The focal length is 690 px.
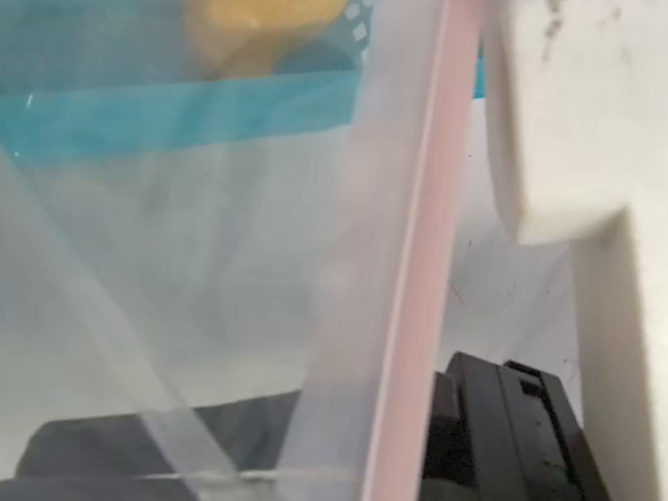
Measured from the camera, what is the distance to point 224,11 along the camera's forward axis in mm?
288

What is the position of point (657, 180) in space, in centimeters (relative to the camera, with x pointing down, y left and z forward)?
(-0.8, -3.9, 8.2)

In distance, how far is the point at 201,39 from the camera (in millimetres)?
284

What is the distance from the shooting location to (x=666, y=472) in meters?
0.088

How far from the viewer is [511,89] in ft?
0.274

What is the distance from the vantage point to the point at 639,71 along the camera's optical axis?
0.080 m

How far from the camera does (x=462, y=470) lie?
117 mm

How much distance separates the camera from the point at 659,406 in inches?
3.41

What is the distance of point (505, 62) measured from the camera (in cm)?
8.3

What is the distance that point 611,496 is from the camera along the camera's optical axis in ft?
0.359
